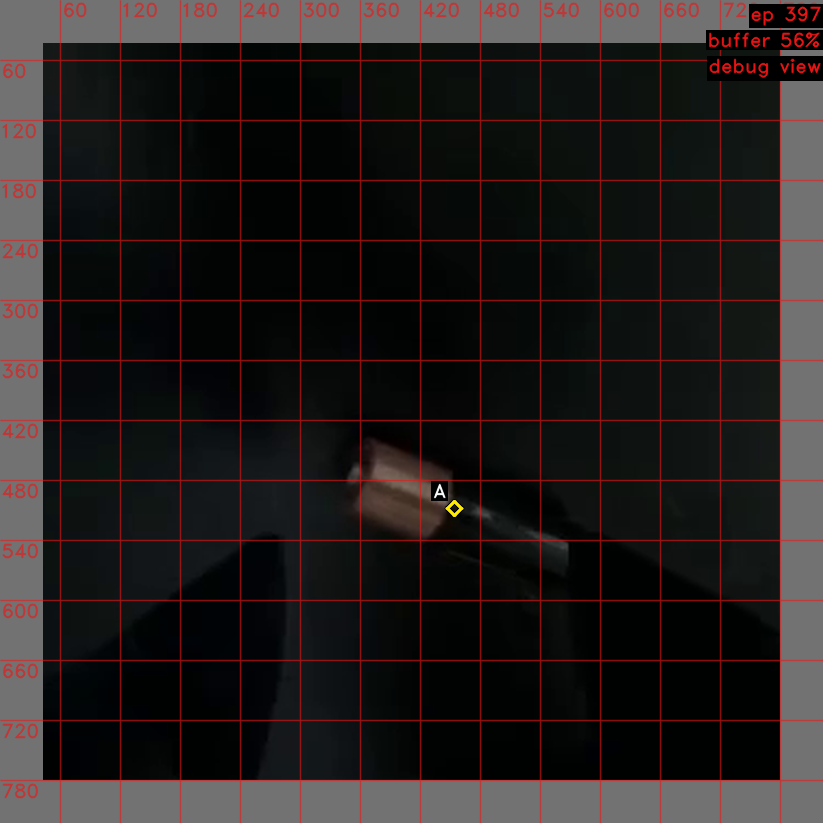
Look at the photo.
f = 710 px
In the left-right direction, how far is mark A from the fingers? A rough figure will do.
right: 1 centimetre

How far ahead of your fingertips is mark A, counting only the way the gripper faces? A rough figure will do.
2 centimetres

